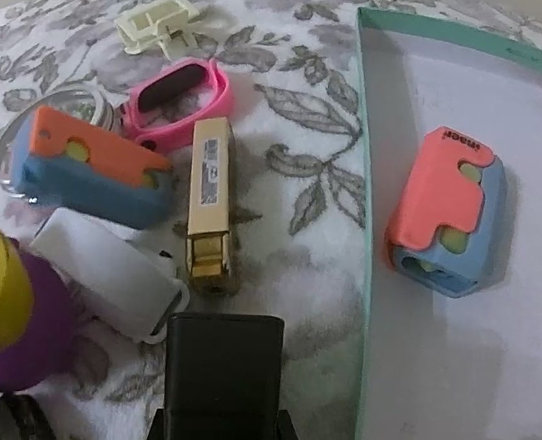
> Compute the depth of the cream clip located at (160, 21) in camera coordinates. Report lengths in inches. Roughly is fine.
9 in
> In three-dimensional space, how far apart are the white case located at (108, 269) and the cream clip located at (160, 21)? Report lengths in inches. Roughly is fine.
7 in
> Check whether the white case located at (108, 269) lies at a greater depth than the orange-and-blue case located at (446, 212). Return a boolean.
false
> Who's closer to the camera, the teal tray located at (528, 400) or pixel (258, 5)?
the teal tray located at (528, 400)
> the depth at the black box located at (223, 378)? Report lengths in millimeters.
86 mm
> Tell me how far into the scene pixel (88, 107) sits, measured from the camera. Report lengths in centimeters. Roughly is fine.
17 cm
